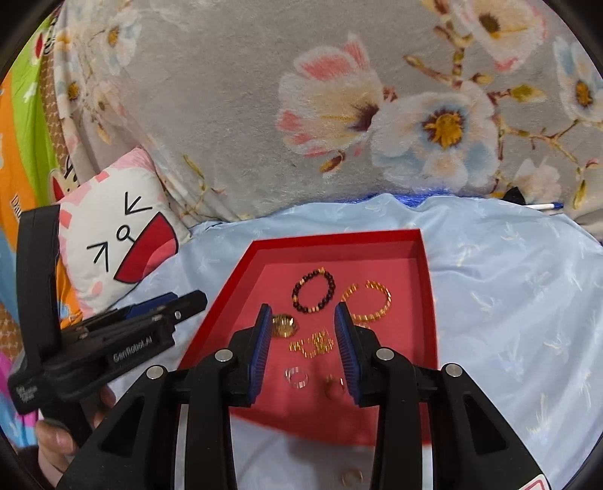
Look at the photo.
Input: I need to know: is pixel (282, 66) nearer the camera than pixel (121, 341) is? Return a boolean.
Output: false
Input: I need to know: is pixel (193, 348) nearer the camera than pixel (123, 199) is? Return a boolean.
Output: true
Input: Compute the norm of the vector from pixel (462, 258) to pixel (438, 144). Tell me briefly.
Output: 17.6 centimeters
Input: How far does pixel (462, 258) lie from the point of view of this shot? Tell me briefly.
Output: Roughly 24.8 centimeters.
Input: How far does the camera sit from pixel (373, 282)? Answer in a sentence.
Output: It's roughly 27.7 centimeters from the lens.
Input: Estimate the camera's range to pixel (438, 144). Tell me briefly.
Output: About 28.4 centimeters.
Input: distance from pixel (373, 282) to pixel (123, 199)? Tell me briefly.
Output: About 54.0 centimeters apart.
